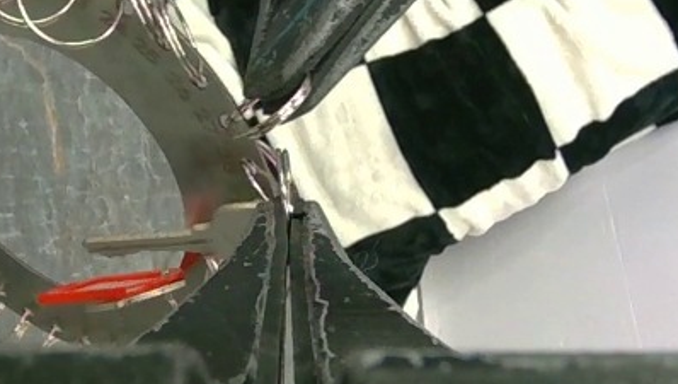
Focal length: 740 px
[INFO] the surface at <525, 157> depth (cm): 71.1
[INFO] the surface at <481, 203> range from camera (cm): 73.4
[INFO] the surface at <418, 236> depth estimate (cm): 74.6
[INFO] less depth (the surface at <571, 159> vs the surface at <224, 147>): surface at <224, 147>
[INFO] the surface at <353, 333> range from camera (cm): 8.2
